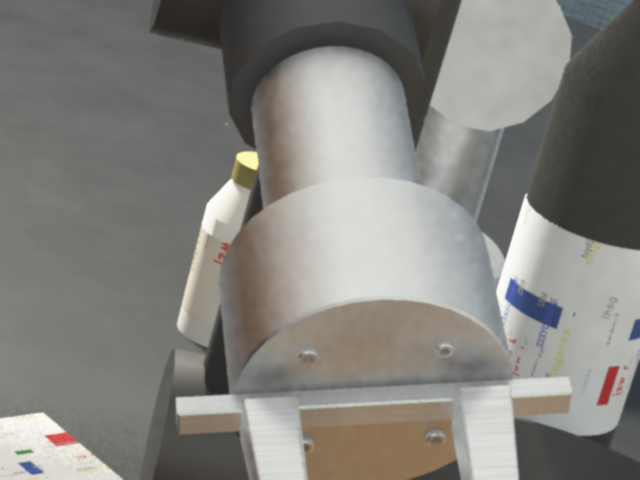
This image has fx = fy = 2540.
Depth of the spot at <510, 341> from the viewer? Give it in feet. About 4.6 ft from the camera.
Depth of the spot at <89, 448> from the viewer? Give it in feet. About 4.4 ft from the camera.
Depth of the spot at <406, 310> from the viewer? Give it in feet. About 2.0 ft from the camera.
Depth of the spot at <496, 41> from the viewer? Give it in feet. About 5.1 ft from the camera.
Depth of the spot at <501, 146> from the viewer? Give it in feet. About 6.6 ft from the camera.
